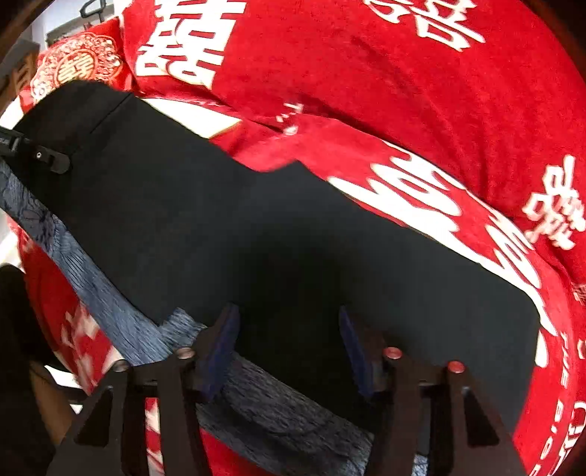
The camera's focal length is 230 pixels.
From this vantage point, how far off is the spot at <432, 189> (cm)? That's 28.8 centimetres.
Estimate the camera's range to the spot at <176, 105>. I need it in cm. It's roughly 37.9 centimetres from the lens.
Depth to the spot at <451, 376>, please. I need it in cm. Approximately 5.7 centimetres.
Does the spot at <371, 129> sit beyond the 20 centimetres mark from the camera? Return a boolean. true
